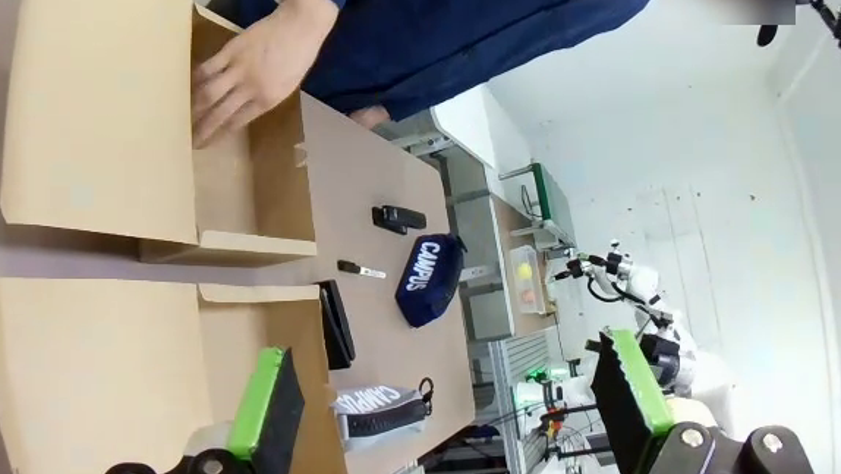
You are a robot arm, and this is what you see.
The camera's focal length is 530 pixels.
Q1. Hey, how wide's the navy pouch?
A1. Something like 112 mm.

